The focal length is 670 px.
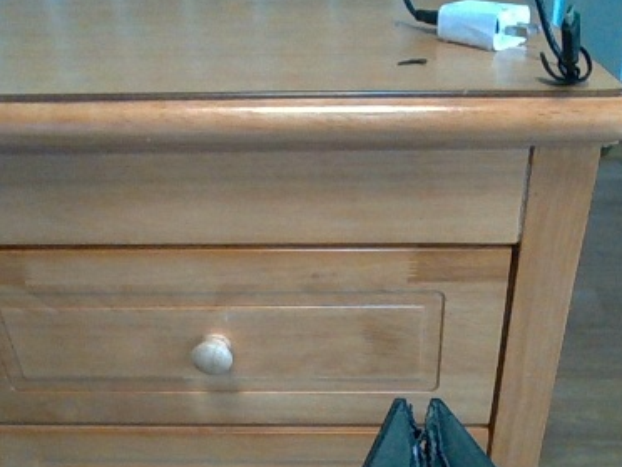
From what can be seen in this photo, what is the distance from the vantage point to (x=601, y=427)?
777mm

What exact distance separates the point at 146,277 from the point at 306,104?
0.491 ft

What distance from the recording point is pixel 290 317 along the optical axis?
0.418 metres

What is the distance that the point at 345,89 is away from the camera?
1.148 feet

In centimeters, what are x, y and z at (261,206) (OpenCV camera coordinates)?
(-2.8, -1.5, 38.2)

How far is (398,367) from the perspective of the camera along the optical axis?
434mm

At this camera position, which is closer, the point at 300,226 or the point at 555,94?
the point at 555,94

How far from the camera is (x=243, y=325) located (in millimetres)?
424

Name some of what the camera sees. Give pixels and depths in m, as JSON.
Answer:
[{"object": "round knob", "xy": [214, 352], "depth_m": 0.417}]

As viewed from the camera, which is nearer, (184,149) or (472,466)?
(472,466)

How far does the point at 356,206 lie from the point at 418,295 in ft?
0.235

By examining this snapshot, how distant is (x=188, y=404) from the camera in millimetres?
463

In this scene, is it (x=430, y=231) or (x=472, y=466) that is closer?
(x=472, y=466)

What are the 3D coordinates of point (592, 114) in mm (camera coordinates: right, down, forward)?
(143, -60, 332)

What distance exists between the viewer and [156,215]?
0.390 m

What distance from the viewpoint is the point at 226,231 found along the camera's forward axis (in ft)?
1.285

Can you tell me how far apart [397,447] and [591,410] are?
2.683 feet

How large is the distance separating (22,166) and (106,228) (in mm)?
56
